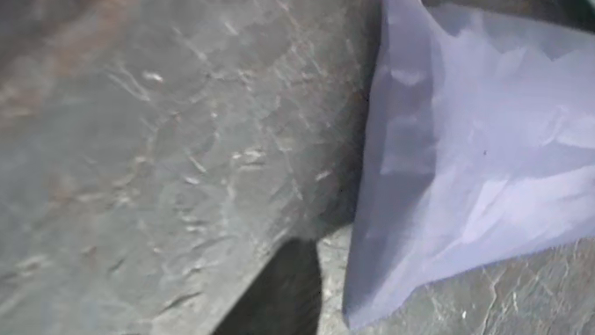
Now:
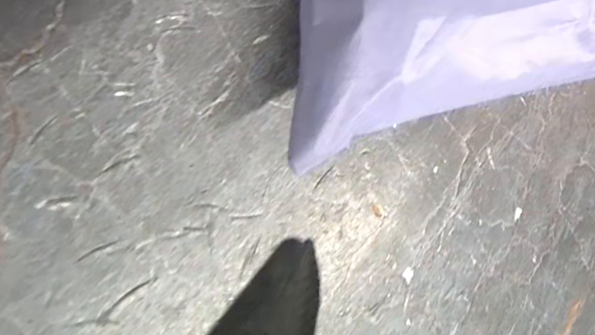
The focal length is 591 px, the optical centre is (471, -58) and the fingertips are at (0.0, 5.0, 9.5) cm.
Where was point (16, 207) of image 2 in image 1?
out of view
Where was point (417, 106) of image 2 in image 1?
[467, 263]
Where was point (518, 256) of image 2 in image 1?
out of view
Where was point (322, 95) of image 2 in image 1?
[385, 252]
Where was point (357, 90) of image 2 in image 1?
[419, 250]
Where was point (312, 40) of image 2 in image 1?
[377, 189]
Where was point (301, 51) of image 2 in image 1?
[362, 194]
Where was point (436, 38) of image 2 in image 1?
[497, 199]
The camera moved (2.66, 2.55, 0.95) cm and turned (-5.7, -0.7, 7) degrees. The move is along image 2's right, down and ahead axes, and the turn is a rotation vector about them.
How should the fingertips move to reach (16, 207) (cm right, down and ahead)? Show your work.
Same point in image 1: out of view, so can't triangulate
Estimated depth ~ 13.4 cm
Right of the camera ~ -10.4 cm
Down from the camera ~ 5.6 cm
Offset = (right, down, depth) - fingertips = (-10.4, 5.6, 13.4) - (0.0, 5.0, 9.5) = (-10.4, 0.6, 3.9) cm
Would closing now pinch that exact spot? no
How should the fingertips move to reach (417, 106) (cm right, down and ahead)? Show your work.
Same point in image 1: (467, 263)
Lens distortion: small
Without the rotation = (467, 263) rotated by (5.7, 0.7, -7) degrees = (508, 189)
Parallax in x = 508 - 417 = 91 px
Pixels from centre = 508 - 471 = 37 px
Depth = (focal length * move right - pixels from centre * move ahead) / parallax = (591 * 2.66 - 37 * 0.95) / 91 = (1572.06 - 35.15) / 91 = 1536.91 / 91 = 16.9 cm
Right of the camera ~ -1.5 cm
Down from the camera ~ 4.4 cm
Offset = (right, down, depth) - fingertips = (-1.5, 4.4, 16.9) - (0.0, 5.0, 9.5) = (-1.5, -0.6, 7.4) cm
Would closing now pinch that exact spot? no
